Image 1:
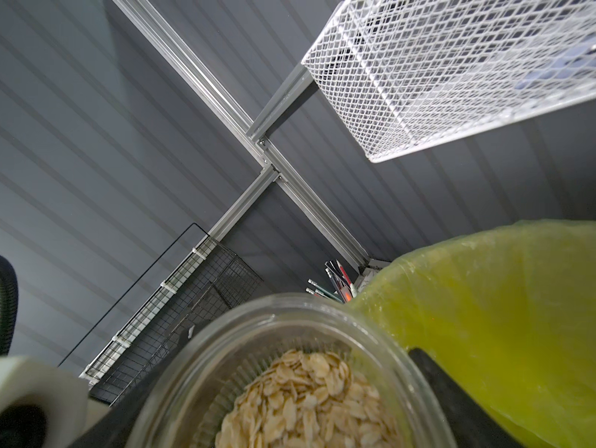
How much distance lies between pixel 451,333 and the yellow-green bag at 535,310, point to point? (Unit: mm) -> 55 mm
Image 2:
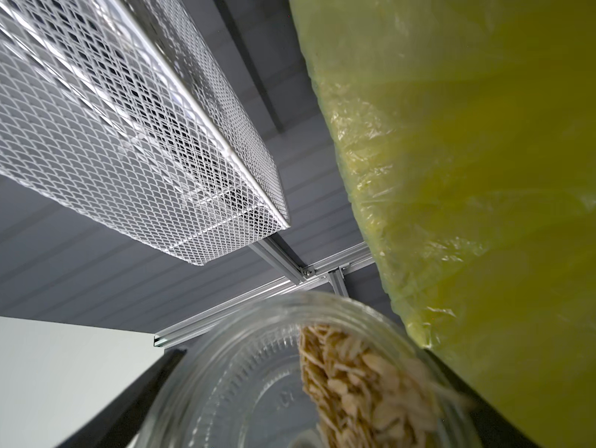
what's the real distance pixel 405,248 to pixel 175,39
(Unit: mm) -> 172 mm
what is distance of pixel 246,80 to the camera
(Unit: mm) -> 253 mm
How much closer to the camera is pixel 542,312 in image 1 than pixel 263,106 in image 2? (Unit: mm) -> 117 mm
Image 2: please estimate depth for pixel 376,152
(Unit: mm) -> 141 mm
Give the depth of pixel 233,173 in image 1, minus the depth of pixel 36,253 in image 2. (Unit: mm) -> 252 mm
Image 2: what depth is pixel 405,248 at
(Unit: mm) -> 159 mm
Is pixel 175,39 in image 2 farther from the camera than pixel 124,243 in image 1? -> no
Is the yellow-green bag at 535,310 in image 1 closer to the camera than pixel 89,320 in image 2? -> yes
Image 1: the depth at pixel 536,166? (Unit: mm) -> 267 mm
